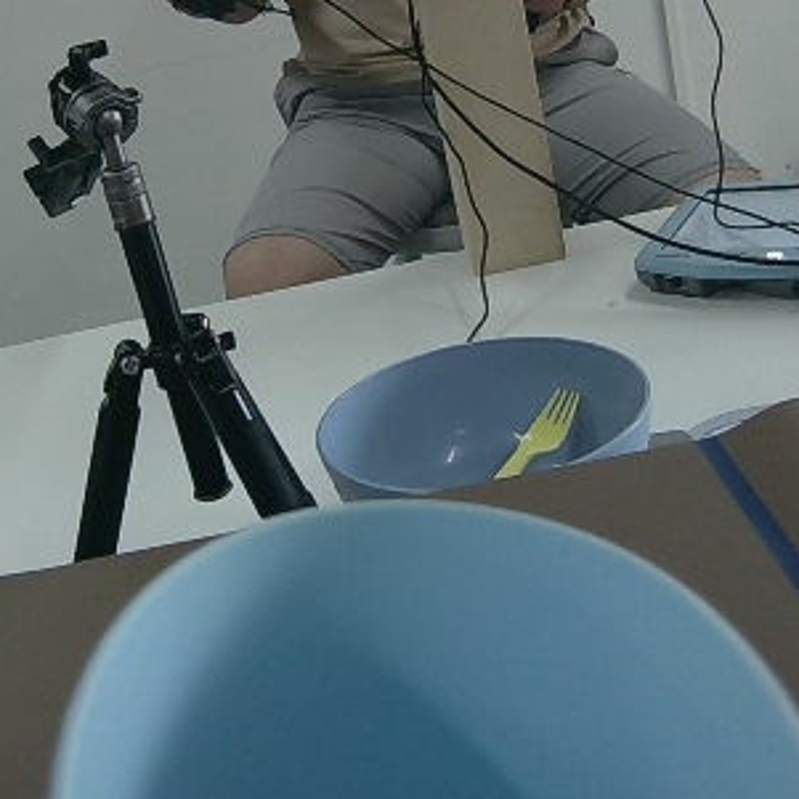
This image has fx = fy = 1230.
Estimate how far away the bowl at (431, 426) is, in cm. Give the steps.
Actual size: about 19.8 cm
Opposite edges: (316, 444), (647, 378)
Apparent size = sqrt((647 - 316)^2 + (444 - 378)^2) = 338 px
Distance from the camera = focal length * actual size / apparent size = 1230 * 19.8 / 338 = 72.1 cm
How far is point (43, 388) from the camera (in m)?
1.184
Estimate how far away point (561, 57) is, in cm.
160.5
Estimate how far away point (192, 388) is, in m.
0.674
